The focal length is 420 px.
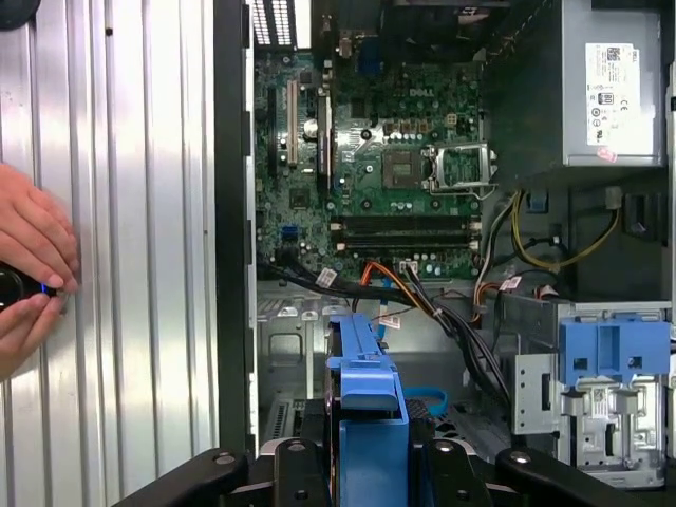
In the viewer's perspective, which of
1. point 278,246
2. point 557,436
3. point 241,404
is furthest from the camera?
point 278,246

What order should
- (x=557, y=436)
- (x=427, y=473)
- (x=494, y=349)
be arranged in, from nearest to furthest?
(x=427, y=473), (x=557, y=436), (x=494, y=349)

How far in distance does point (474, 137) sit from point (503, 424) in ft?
0.980

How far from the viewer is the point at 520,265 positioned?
46.3 cm

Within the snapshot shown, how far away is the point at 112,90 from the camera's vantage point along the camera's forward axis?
0.453 m

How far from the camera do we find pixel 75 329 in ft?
1.485

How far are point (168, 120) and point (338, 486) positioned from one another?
0.437 m

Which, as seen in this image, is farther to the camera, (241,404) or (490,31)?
(490,31)

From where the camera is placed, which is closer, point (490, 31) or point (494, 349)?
point (490, 31)

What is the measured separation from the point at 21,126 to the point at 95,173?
93 millimetres

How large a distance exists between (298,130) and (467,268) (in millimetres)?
234

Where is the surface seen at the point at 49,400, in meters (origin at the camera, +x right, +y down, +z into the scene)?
(-0.312, 0.155, 0.451)

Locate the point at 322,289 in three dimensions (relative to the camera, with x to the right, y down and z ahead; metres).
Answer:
(-0.012, 0.029, 0.386)

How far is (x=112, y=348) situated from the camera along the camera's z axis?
0.454 meters

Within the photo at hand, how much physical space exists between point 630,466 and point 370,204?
1.038ft

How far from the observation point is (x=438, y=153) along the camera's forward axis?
0.446 metres

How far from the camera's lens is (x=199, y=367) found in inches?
18.07

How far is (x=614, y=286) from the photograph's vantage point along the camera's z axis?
393 mm

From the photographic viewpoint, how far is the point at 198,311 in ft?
1.506

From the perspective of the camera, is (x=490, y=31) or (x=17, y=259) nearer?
(x=490, y=31)

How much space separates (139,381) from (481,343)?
359 millimetres

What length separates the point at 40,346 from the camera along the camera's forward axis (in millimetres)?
451

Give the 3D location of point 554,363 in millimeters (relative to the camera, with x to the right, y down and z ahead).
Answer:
(164, 79, 312)
